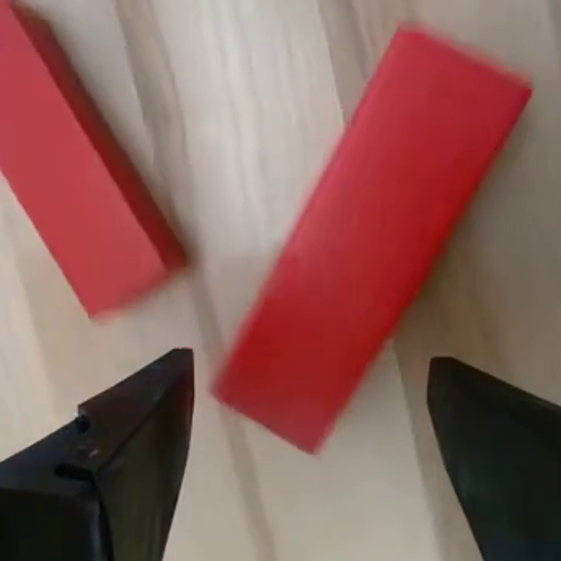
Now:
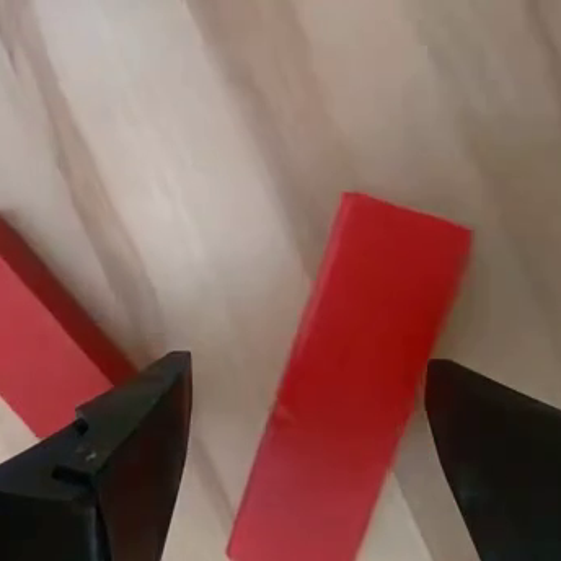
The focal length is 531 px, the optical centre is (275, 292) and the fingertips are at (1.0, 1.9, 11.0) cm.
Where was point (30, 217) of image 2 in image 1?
[71, 22]
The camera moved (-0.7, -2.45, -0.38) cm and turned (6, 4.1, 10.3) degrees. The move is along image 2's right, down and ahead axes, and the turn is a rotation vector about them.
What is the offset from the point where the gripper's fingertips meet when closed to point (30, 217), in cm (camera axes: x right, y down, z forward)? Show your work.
Match in image 1: (71, 22)
Lens distortion: small
Without the rotation = (71, 22) rotated by (-6, -4.1, -10.3) degrees = (-4, 124)
Disparity in y = 124 - 217 = -93 px
Pixels from centre = 124 - 292 = -168 px
Depth = (focal length × move down - pixels from centre × move ahead) / disparity = (531 × (-2.45) - (-168) × (-0.38)) / (-93) = (-1300.95 - 63.84) / (-93) = -1364.79 / (-93) = 14.7 cm
Right of the camera = (x - centre x) × depth / focal length = (30 - 275) × 14.7 / 531 = -6.8 cm
Down from the camera = (y - centre y) × depth / focal length = (217 - 292) × 14.7 / 531 = -2.1 cm
Offset = (right, down, depth) - fingertips = (-6.8, -2.1, 14.7) - (1.0, 1.9, 11.0) = (-7.8, -4.0, 3.7) cm
Would closing now pinch that exact spot? no
